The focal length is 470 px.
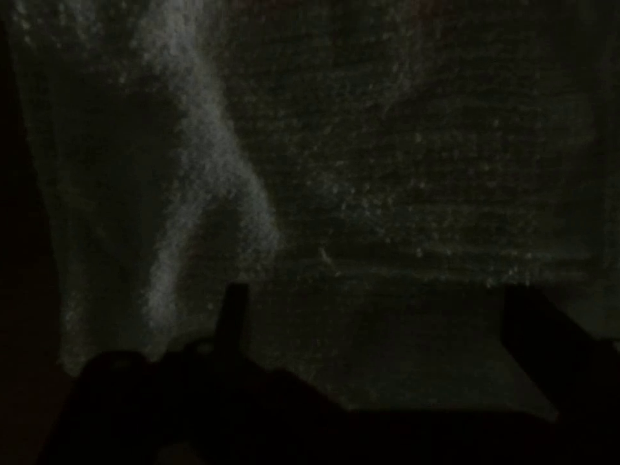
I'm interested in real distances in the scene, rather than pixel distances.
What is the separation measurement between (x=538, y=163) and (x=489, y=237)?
1.04 inches

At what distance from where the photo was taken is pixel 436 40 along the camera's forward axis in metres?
0.142

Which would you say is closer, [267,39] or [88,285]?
[267,39]

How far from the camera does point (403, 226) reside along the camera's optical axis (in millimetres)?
154

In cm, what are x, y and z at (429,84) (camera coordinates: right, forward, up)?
(3.6, 14.5, 4.5)

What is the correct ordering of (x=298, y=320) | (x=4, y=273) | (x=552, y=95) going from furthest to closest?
(x=4, y=273) → (x=298, y=320) → (x=552, y=95)

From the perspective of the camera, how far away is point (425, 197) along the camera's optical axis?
0.152m

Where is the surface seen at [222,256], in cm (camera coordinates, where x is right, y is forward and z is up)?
(-3.0, 16.2, -0.8)

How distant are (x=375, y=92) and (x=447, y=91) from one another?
0.071 ft

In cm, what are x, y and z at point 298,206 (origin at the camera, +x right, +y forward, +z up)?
(-0.4, 15.6, 0.9)

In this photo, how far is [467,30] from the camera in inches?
5.56

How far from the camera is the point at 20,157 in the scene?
0.567 ft

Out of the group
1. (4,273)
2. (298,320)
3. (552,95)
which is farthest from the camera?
(4,273)

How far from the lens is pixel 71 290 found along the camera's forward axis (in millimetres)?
168

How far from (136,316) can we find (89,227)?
0.116ft

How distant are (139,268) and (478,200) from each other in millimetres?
115

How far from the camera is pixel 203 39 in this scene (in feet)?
0.479

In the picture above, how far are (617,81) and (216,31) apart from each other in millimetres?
119

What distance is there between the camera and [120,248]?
164 millimetres

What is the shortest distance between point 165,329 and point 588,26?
0.537 ft

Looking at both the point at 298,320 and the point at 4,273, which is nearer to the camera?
the point at 298,320

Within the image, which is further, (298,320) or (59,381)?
(59,381)

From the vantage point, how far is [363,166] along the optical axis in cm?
15.1
